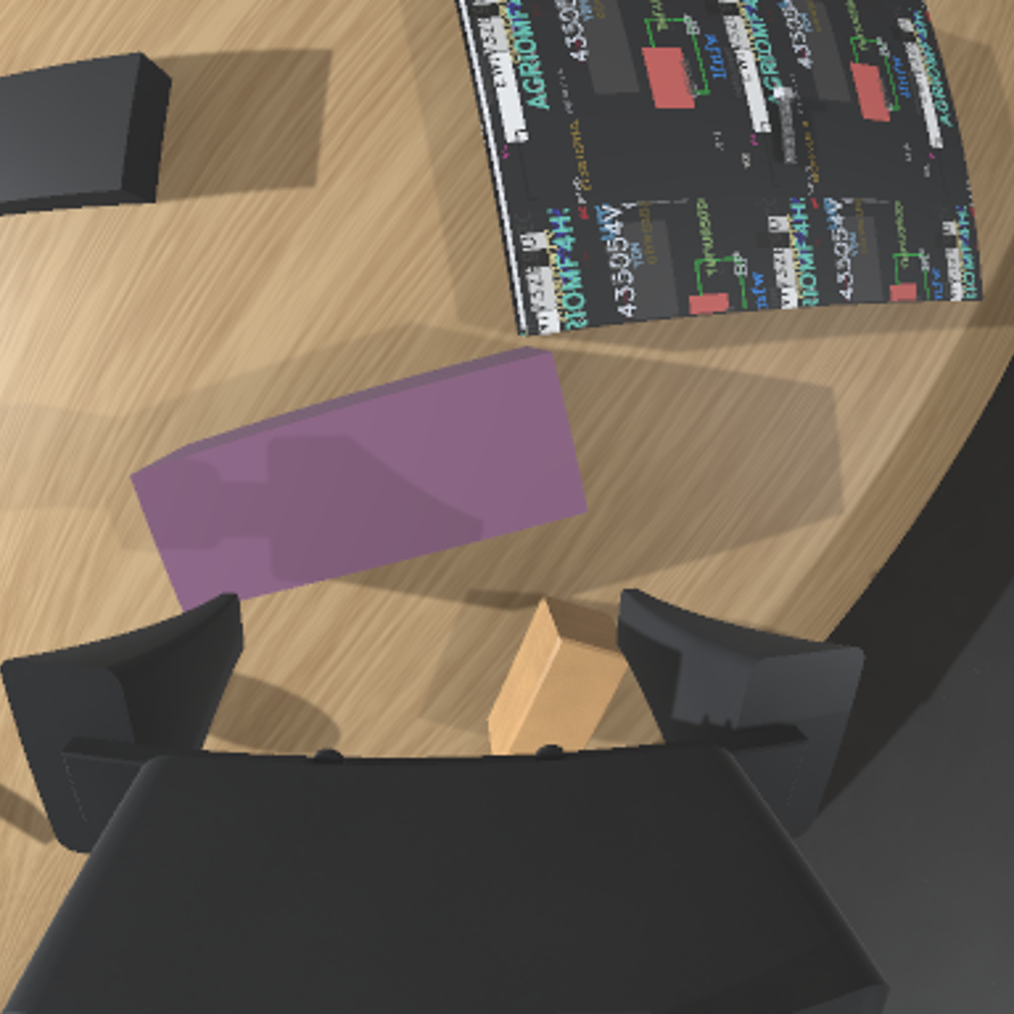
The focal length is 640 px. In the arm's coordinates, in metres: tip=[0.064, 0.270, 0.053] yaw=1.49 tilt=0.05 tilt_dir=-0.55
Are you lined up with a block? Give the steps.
Block: at (365, 479)
Going straight down, the gripper lands at: (431, 511)
Gap right in the image ≈ -0.021 m
Gap up in the image ≈ 0.028 m
Image right, in the arm's axes = (cos(yaw), sin(yaw)) = (cos(1.49), sin(1.49)) = (0.081, 0.997)
Image up, in the arm's axes = (-sin(yaw), cos(yaw)) = (-0.997, 0.081)
Move = gap right × image right + gap up × image up = -0.021 × (0.081, 0.997) + 0.028 × (-0.997, 0.081) = (-0.030, -0.019) m
Goal = tip + move = (0.064, 0.270) + (-0.030, -0.019) = (0.034, 0.251) m
Distance to move = √((-0.030)² + (-0.019)²) = 0.036 m
Lined up (within 0.02 m)? 0.036 ≥ 0.02, so no
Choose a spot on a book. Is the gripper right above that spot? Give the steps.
Book: at (698, 157)
Going straight down, the gripper lands at: (431, 511)
Gap right in the image ≈ 0.101 m
Gap up in the image ≈ 0.147 m
Image right, in the arm's axes = (cos(yaw), sin(yaw)) = (cos(1.49), sin(1.49)) = (0.081, 0.997)
Image up, in the arm's axes = (-sin(yaw), cos(yaw)) = (-0.997, 0.081)
Move = gap right × image right + gap up × image up = 0.101 × (0.081, 0.997) + 0.147 × (-0.997, 0.081) = (-0.138, 0.113) m
Goal = tip + move = (0.064, 0.270) + (-0.138, 0.113) = (-0.074, 0.383) m
Distance to move = √((-0.138)² + 0.113²) = 0.178 m
Lined up (within 0.02 m)? 0.178 ≥ 0.02, so no
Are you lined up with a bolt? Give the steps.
Bolt: at (785, 114)
Going straight down, the gripper lands at: (431, 511)
Gap right in the image ≈ 0.139 m
Gap up in the image ≈ 0.170 m
Image right, in the arm's axes = (cos(yaw), sin(yaw)) = (cos(1.49), sin(1.49)) = (0.081, 0.997)
Image up, in the arm's axes = (-sin(yaw), cos(yaw)) = (-0.997, 0.081)
Move = gap right × image right + gap up × image up = 0.139 × (0.081, 0.997) + 0.170 × (-0.997, 0.081) = (-0.158, 0.152) m
Goal = tip + move = (0.064, 0.270) + (-0.158, 0.152) = (-0.094, 0.422) m
Distance to move = √((-0.158)² + 0.152²) = 0.219 m
Lined up (within 0.02 m)? 0.219 ≥ 0.02, so no
